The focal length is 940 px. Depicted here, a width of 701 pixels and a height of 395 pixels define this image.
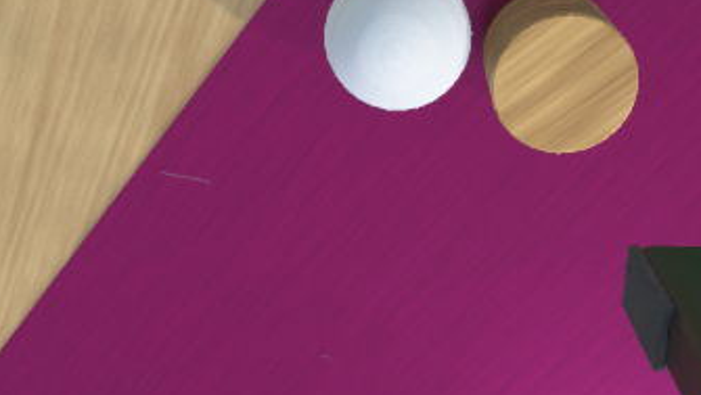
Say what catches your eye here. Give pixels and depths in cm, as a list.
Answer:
- cylinder (559, 72): 25.8 cm
- ball (398, 36): 25.1 cm

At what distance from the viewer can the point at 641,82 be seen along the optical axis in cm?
29.4

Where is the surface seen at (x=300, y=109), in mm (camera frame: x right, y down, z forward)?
(-16, -29, 306)

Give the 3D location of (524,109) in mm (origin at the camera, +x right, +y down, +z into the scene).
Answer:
(49, -25, 263)

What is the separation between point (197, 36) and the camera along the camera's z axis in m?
0.30

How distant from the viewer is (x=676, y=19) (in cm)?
28.6

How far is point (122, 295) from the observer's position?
0.34 meters

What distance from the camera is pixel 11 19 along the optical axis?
301 mm

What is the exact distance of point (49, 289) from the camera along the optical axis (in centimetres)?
34.0

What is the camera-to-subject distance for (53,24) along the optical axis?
301 millimetres

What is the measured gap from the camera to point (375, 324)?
0.34 meters
